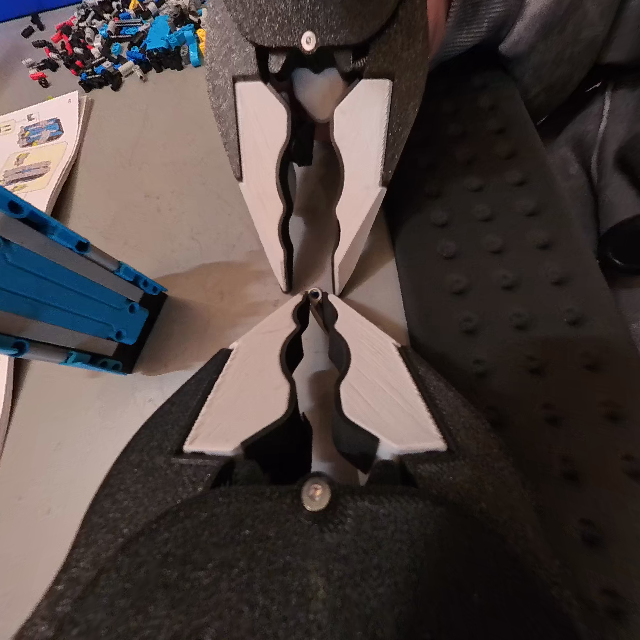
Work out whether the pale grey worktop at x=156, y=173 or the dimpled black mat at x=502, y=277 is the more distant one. The pale grey worktop
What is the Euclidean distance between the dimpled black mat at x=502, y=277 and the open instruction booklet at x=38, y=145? Approx. 15.8 inches
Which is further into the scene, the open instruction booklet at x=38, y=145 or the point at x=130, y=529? The open instruction booklet at x=38, y=145
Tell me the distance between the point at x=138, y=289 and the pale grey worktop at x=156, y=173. Approx. 5.3 inches
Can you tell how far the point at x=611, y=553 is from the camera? Approx. 4.0 inches
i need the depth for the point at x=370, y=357 Approx. 3.6 inches
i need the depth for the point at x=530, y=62 Approx. 7.7 inches
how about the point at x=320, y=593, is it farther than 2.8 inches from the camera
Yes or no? No
